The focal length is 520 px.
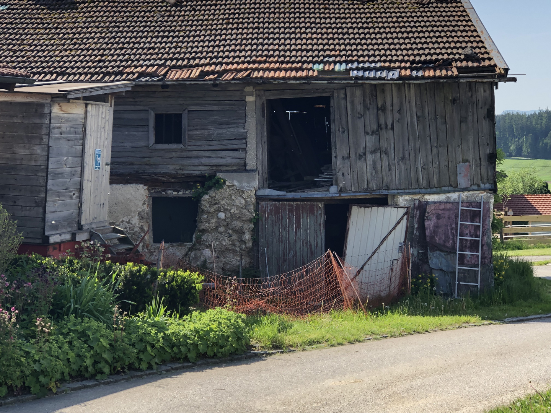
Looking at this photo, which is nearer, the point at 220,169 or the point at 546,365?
the point at 546,365

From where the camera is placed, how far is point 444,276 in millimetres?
12062

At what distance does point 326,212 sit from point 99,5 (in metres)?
9.07

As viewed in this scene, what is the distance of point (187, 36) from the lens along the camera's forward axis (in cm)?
1332

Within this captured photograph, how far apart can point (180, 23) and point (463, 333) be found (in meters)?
10.4

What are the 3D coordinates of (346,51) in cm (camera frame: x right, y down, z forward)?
(171, -372, 1237)

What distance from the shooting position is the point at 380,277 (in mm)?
11625

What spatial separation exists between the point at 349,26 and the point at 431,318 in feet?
25.8

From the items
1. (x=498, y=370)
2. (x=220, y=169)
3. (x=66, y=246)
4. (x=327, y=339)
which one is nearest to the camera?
(x=498, y=370)

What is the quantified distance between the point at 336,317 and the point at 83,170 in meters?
5.65

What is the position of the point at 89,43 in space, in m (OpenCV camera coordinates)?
(-4.80, -4.22, 13.33)

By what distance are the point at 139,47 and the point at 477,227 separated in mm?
9307

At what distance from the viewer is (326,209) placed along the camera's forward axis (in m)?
16.3

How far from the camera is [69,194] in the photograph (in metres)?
9.77

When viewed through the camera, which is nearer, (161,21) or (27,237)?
(27,237)

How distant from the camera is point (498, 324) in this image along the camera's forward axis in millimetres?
9602

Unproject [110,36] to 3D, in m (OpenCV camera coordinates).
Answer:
(-4.36, -4.49, 13.57)

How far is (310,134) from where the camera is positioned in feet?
58.6

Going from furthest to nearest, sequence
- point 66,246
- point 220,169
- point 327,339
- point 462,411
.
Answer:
point 220,169
point 66,246
point 327,339
point 462,411

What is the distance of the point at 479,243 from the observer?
11.8 metres

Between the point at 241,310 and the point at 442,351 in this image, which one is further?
the point at 241,310

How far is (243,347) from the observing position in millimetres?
7328

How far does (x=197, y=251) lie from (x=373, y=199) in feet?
15.6
